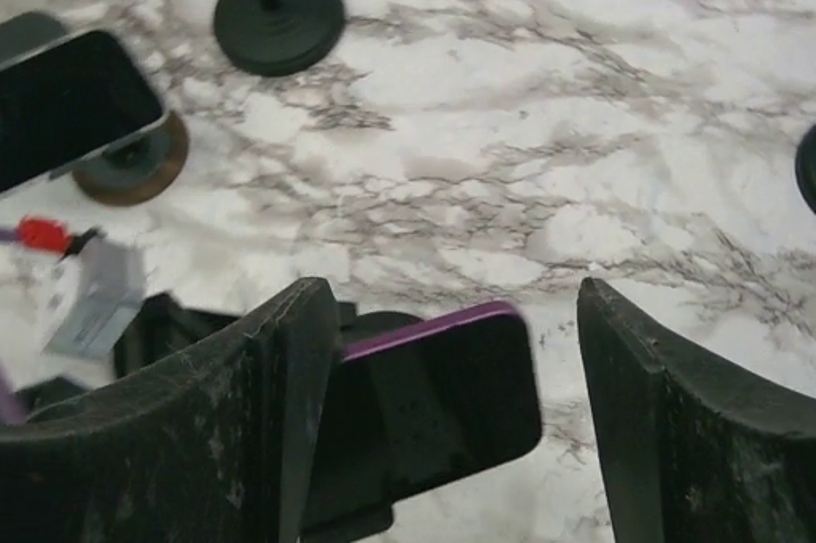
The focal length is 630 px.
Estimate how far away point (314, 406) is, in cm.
13.3
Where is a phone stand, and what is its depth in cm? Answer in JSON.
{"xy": [278, 16], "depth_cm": 51.6}
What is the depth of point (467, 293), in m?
0.447
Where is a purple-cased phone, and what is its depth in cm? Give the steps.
Position in the image: (413, 333)
Edges: (345, 351), (513, 307)
Span in pixels = sqrt((513 - 345)**2 + (351 - 307)**2) = 174 px
Actual span ~ 5.7 cm
Depth = focal length * actual span / span in pixels = 630 * 5.7 / 174 = 20.6 cm
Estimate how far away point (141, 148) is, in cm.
48.3
